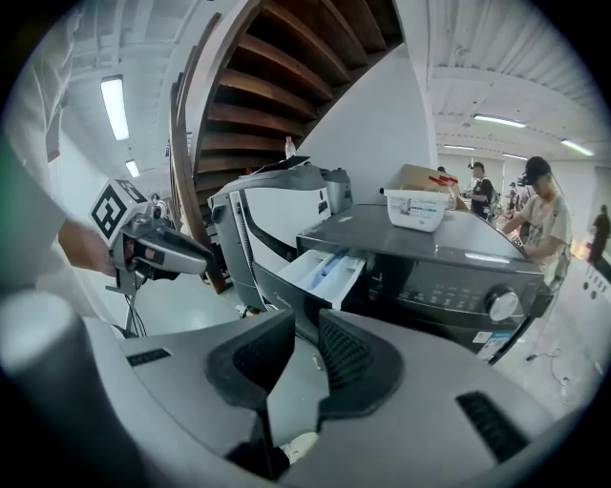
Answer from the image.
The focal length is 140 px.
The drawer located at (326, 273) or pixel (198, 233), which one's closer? The drawer located at (326, 273)
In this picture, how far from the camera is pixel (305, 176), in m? 0.66 metres
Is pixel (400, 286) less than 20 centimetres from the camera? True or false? False
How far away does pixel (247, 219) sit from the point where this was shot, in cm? 66 centimetres
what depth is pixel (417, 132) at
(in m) 1.01 metres
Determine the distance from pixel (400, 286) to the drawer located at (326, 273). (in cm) 16 centimetres
